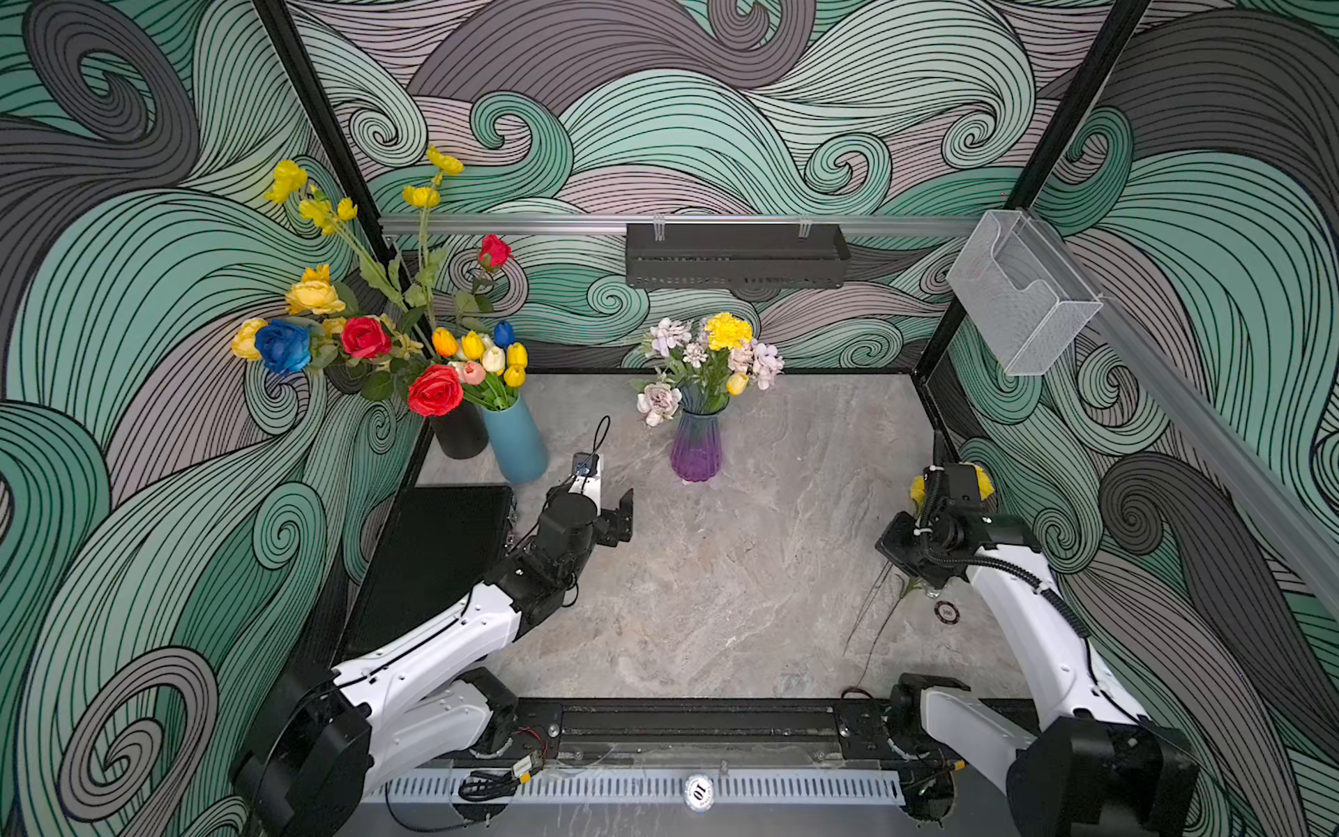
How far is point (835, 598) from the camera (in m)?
0.882
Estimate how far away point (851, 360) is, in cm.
127.1
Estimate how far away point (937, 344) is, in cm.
119.1
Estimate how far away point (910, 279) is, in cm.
109.2
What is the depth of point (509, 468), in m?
1.020
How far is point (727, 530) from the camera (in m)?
0.967
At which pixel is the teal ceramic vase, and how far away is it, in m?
(519, 446), 0.951 m
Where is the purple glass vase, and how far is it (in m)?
(694, 460), 0.991 m
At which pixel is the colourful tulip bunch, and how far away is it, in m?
(491, 367), 0.772 m
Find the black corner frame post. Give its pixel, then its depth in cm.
(934, 350), 121.4 cm
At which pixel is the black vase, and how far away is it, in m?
(467, 434), 1.044 m
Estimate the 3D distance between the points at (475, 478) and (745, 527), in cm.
55.3
